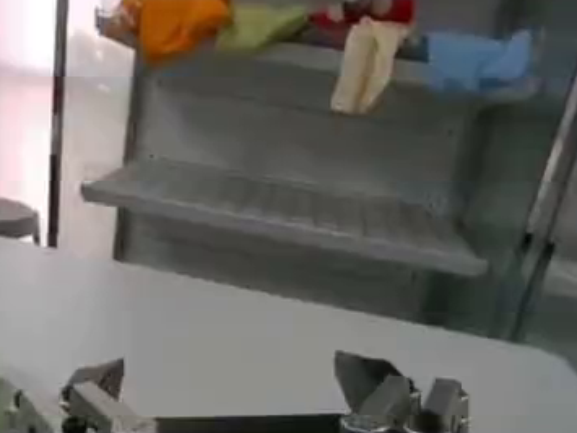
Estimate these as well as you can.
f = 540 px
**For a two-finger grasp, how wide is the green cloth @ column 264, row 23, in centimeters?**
8.1 centimeters

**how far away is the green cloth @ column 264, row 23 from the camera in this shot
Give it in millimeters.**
1021 millimeters

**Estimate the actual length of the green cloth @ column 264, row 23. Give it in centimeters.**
15.4 centimeters

